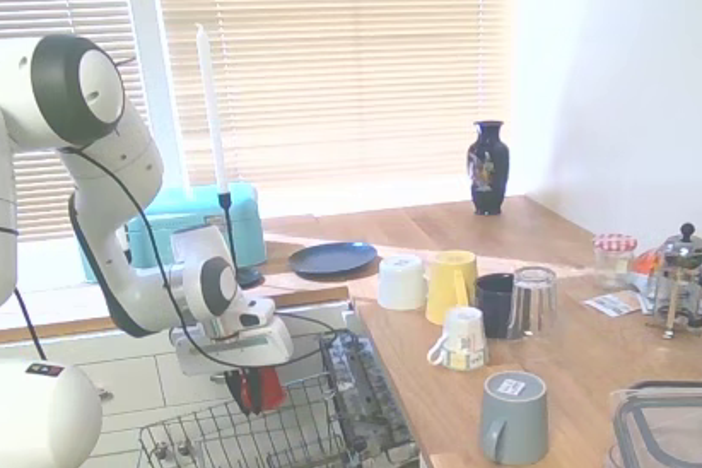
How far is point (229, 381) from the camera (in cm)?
116.2
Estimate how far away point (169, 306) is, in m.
0.963
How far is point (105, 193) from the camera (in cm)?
81.5
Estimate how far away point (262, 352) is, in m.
1.120
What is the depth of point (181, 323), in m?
0.992
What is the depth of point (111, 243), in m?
0.872
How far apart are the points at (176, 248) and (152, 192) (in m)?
0.238
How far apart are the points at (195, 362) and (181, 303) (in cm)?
21.0
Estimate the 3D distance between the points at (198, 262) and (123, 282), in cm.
10.9
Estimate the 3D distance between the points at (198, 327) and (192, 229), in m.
0.165
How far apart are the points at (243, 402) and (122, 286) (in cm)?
33.9
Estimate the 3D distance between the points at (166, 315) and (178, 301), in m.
0.028
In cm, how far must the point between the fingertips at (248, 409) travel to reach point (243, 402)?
2.2
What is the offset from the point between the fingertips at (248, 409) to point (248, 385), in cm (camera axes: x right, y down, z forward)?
0.6, -4.6, -3.0
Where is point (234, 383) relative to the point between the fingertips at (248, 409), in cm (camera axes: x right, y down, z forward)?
-1.8, -4.9, -3.2
